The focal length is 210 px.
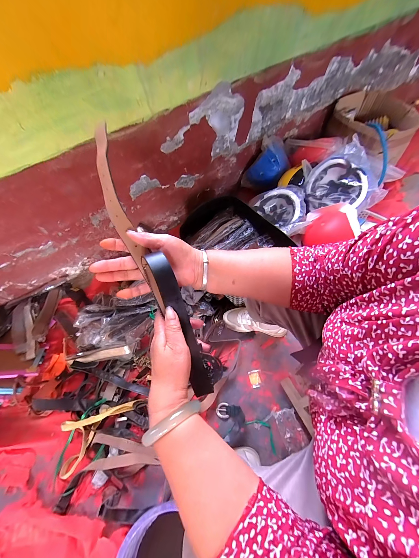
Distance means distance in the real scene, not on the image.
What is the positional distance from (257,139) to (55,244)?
1041 mm

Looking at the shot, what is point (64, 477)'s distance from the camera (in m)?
0.64

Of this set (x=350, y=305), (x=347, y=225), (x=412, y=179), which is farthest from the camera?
(x=412, y=179)

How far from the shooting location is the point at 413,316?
0.596 feet

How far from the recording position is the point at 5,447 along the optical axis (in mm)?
700

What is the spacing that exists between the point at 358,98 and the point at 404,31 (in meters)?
0.26

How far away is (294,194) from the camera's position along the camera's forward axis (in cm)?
89.8

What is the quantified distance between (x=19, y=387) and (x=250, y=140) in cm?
138.4

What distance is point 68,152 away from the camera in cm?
64.9

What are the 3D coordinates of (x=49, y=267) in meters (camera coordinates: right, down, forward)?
(-0.712, -0.050, 0.917)

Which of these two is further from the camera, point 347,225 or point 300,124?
point 300,124

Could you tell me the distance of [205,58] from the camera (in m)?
0.65

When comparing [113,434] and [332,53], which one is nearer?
[113,434]

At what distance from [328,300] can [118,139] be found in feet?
2.64

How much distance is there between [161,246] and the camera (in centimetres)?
30.6

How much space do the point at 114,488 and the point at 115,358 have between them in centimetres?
37.3

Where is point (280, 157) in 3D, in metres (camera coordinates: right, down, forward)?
(0.348, -0.593, 1.005)

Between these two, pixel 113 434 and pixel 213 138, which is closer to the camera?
pixel 113 434

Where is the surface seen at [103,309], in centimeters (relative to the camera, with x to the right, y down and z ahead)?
(-39.4, 11.3, 76.3)

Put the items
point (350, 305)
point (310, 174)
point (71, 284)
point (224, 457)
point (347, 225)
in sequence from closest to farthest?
point (224, 457)
point (350, 305)
point (347, 225)
point (310, 174)
point (71, 284)

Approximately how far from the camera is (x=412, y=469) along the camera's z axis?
0.16 metres

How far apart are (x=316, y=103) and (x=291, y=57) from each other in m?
0.27

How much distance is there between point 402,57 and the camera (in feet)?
3.55
